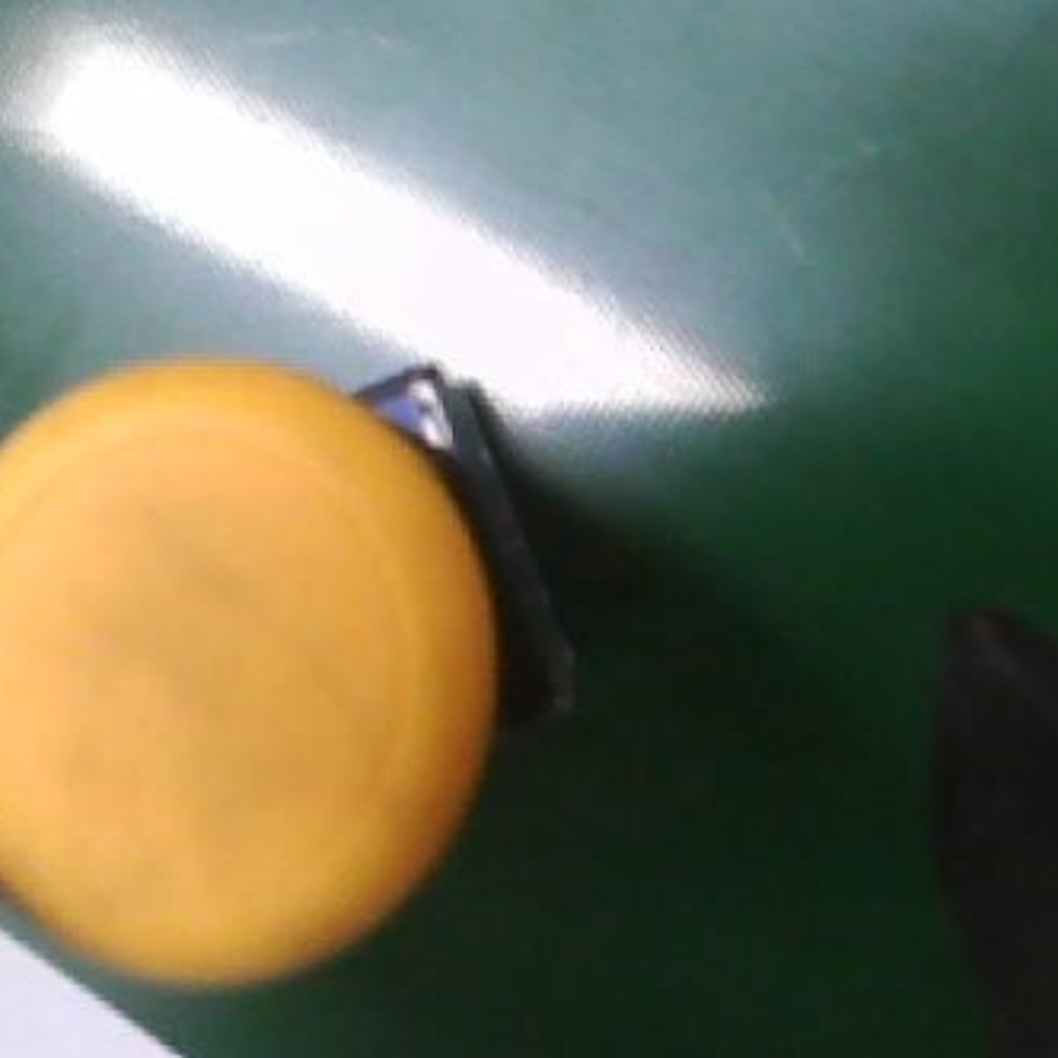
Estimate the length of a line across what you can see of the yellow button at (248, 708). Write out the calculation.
Real size: about 3.4 cm
Edges: (134, 369), (332, 955)
Size in pixels = sqrt((332 - 134)^2 + (955 - 369)^2) = 619 px
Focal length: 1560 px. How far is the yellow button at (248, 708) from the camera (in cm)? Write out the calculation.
Distance from the camera = focal length * real size / size in pixels = 1560 * 3.4 / 619 = 8.6 cm
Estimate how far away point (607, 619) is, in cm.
16.7
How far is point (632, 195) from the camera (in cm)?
17.1
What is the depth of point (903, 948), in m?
0.160
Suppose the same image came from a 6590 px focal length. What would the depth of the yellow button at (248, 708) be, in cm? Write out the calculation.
Distance from the camera = focal length * real size / size in pixels = 6590 * 3.4 / 619 = 36.2 cm
